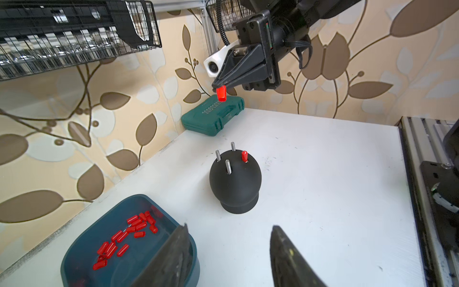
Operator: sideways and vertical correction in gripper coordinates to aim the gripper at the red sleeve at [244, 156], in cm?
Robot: Go 3.2 centimetres to the right and 8.0 centimetres down.
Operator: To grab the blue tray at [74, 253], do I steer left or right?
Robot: Confirmed: left.
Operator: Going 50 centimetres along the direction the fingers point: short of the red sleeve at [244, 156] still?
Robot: no
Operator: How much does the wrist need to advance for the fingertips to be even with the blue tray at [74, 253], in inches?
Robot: About 4.6 inches, forward only.
